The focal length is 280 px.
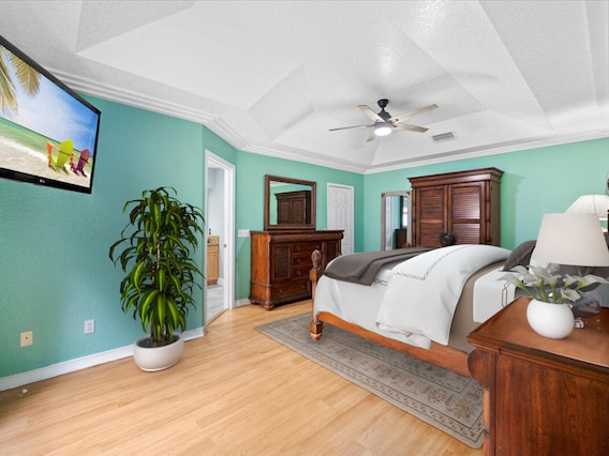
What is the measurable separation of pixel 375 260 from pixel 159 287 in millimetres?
1824

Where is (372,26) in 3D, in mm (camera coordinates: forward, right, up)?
(2207, 529, 1578)

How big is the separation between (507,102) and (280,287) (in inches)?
143

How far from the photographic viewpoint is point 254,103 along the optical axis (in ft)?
10.0

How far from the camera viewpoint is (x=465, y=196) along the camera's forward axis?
4244 mm

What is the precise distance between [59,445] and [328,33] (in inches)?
129

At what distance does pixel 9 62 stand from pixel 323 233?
12.5 ft

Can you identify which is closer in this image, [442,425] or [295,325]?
[442,425]

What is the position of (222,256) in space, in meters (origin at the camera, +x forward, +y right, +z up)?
(5.57, -1.64, -0.57)

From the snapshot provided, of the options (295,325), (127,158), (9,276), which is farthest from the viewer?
(295,325)

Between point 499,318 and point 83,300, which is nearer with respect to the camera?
point 499,318

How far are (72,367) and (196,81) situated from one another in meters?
2.68

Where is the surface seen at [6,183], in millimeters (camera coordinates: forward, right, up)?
(2032, -2192, 326)

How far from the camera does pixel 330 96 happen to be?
345 centimetres

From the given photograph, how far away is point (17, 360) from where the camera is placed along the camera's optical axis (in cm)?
208

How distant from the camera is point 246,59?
2.51 meters

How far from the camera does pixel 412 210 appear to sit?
496 cm

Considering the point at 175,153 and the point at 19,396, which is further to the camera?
the point at 175,153

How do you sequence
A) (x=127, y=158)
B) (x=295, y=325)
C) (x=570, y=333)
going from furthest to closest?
(x=295, y=325)
(x=127, y=158)
(x=570, y=333)

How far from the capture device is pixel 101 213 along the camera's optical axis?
2.45m

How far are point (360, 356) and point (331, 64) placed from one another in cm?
279

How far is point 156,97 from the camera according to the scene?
2632 millimetres

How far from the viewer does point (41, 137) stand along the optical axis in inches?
66.3
